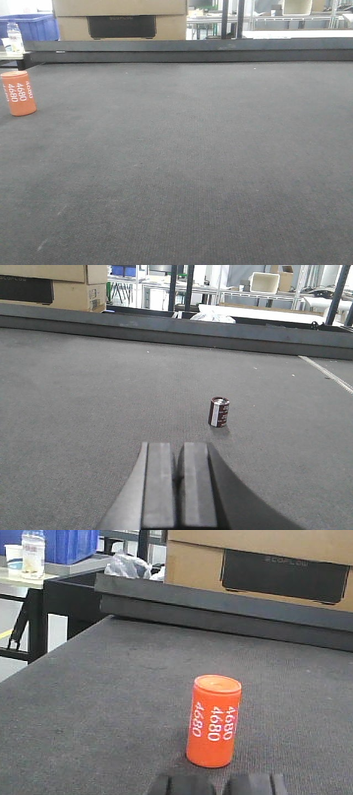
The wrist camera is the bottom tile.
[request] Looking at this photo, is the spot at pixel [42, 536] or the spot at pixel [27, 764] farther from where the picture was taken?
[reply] The spot at pixel [42, 536] is more distant.
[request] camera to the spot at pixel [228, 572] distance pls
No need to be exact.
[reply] Looks like 92 centimeters.
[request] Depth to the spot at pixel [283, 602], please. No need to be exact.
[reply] Somewhere near 90 centimeters.
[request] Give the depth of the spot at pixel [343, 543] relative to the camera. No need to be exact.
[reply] Depth: 88 centimeters.
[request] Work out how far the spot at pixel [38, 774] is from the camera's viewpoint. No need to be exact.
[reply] 42 centimeters.
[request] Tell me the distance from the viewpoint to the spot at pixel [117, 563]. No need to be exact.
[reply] About 147 centimeters from the camera.
